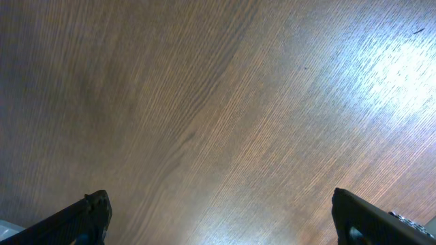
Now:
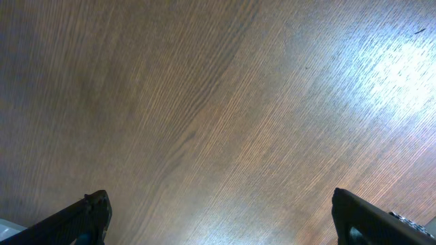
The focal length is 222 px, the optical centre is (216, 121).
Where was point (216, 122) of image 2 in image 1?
[215, 123]
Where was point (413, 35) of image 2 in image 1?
[412, 34]
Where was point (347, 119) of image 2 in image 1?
[346, 119]
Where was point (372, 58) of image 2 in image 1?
[371, 58]
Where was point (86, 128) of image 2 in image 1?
[85, 129]
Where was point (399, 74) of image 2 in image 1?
[398, 74]
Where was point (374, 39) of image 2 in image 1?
[373, 39]
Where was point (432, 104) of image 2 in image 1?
[431, 104]
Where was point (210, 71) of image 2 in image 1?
[209, 71]
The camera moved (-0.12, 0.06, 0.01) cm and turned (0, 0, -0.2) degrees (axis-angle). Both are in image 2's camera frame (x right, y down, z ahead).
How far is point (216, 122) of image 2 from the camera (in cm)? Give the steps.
In image 1: (215, 123)
Lens distortion: small
Corrected for the turn = (215, 123) rotated by (0, 0, 0.2) degrees = (215, 123)
Disparity in x = 215 − 216 = -1 px, too small to triangulate
Depth by eye ≈ 29.3 cm
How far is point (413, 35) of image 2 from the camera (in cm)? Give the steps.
In image 1: (412, 34)
Lens distortion: small
Corrected for the turn = (412, 34) rotated by (0, 0, 0.2) degrees = (412, 35)
Disparity in x = 412 − 413 = -1 px, too small to triangulate
Depth by eye ≈ 24.7 cm
